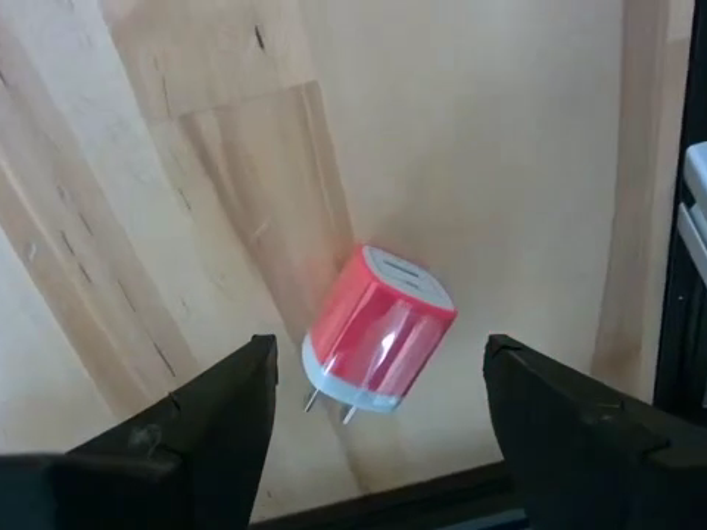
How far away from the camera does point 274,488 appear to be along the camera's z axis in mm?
180

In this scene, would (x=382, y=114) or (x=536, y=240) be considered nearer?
(x=382, y=114)

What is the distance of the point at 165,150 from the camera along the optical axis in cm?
12.1

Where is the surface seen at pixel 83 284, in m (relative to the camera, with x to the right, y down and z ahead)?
(-0.077, 0.006, 0.133)

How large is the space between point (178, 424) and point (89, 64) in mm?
91

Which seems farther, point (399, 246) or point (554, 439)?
point (399, 246)

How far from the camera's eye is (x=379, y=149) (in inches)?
5.08

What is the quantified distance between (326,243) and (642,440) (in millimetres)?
94

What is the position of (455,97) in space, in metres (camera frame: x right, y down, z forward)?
(0.027, -0.044, 0.126)

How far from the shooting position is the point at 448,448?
0.184 metres

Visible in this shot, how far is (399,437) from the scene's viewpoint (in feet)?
0.583

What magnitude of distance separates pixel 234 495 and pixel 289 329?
7.7cm

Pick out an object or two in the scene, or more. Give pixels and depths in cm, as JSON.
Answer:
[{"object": "pink-red plug block", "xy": [379, 327], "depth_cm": 12.1}]

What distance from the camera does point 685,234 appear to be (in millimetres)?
145

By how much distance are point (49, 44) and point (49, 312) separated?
0.240 ft

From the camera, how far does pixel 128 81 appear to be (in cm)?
11.3

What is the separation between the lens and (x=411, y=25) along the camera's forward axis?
0.383 ft

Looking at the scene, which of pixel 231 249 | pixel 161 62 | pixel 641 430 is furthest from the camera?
pixel 231 249
